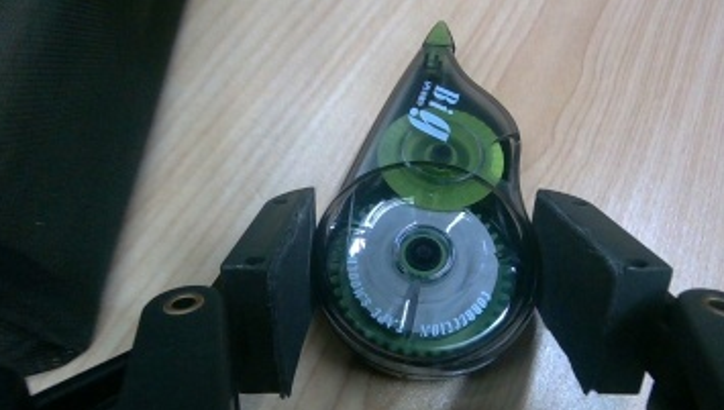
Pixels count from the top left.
Prompt: Can you tell how far the pouch at (x=43, y=149) is from the camera?
Response: Approx. 9.2 centimeters.

Prompt: Tell me the distance from the viewpoint to point (x=100, y=396).
Response: Approx. 6.8 centimeters.

Prompt: If you measured from the camera, would point (x=54, y=360) or point (x=274, y=372) be closer?
Response: Point (x=274, y=372).

Prompt: Now determine: point (x=720, y=125) or point (x=516, y=366), which is farther from the camera?
Response: Point (x=720, y=125).

Prompt: How far from point (x=720, y=125) is the pouch at (x=43, y=149)?
Response: Approx. 18.0 centimeters.

Prompt: From the teardrop-shaped correction tape dispenser at (x=421, y=262), how far is point (x=54, y=360)?
Response: Approx. 8.3 centimeters.

Prompt: Where along the depth axis is the teardrop-shaped correction tape dispenser at (x=421, y=262), counting from the camera?
Response: Approx. 8.7 centimeters.

Prompt: how far between point (x=274, y=372) and point (x=651, y=284)
Response: Approx. 6.3 centimeters.

